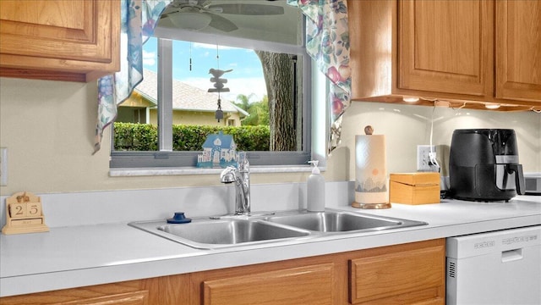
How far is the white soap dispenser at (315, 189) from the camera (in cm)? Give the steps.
Edges: (315, 160), (315, 212)
True size ~ 21.5 cm
Size in pixels = 212 - 160 = 52 px
Focal length ~ 520 px
Depth = focal length * true size / size in pixels = 520 * 21.5 / 52 = 215.0 cm
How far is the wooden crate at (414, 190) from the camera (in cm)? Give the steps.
Edges: (389, 188), (440, 188)
True size ~ 24.2 cm
Size in pixels = 440 - 389 = 51 px
Depth = focal length * true size / size in pixels = 520 * 24.2 / 51 = 246.7 cm
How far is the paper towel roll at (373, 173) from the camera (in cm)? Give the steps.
Edges: (372, 135), (371, 204)
True size ~ 30.2 cm
Size in pixels = sqrt((372 - 371)**2 + (204 - 135)**2) = 69 px
Depth = focal length * true size / size in pixels = 520 * 30.2 / 69 = 227.6 cm
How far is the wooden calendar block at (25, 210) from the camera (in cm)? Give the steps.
Edges: (1, 229), (49, 229)
True size ~ 15.0 cm
Size in pixels = 49 - 1 = 48 px
Depth = focal length * true size / size in pixels = 520 * 15.0 / 48 = 162.5 cm
